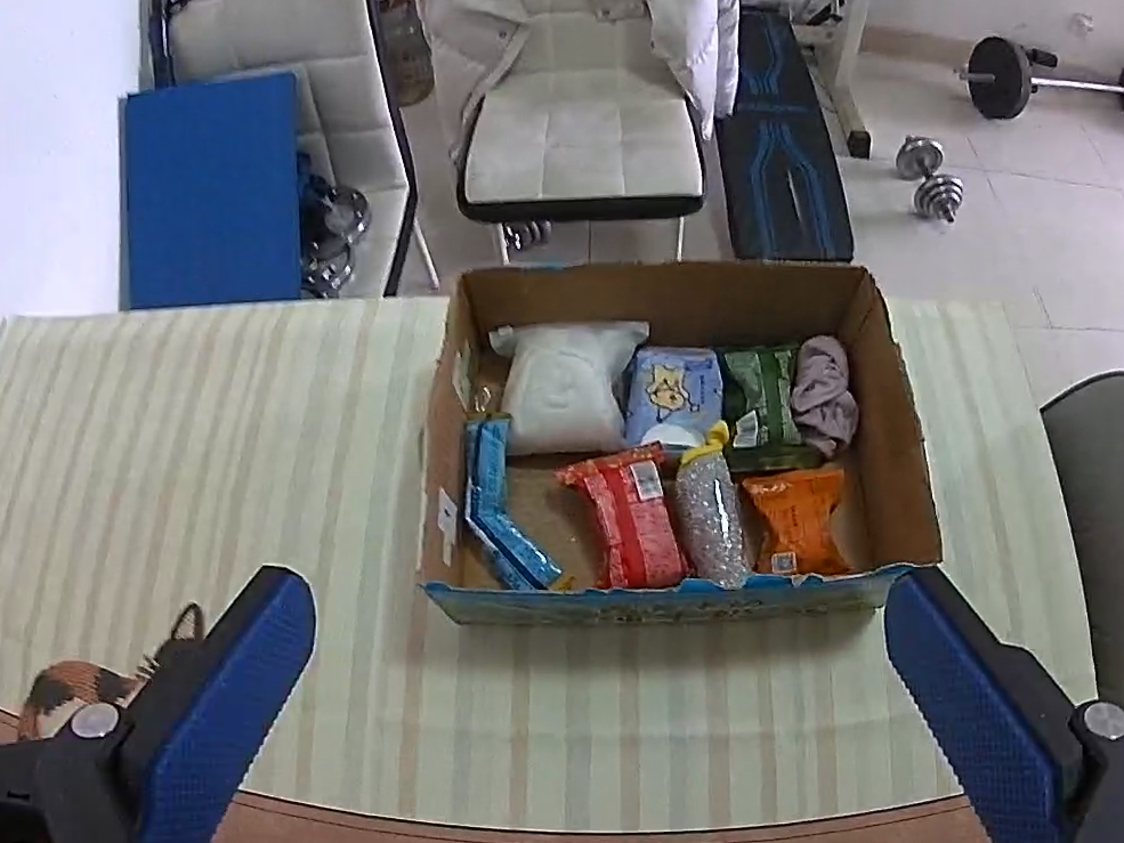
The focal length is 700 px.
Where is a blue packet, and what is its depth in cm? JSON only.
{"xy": [677, 386], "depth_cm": 57.6}
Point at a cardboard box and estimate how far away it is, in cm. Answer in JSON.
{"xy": [708, 304], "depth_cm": 57.2}
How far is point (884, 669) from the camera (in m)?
0.475
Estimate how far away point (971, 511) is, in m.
0.542
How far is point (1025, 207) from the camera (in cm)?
177.5
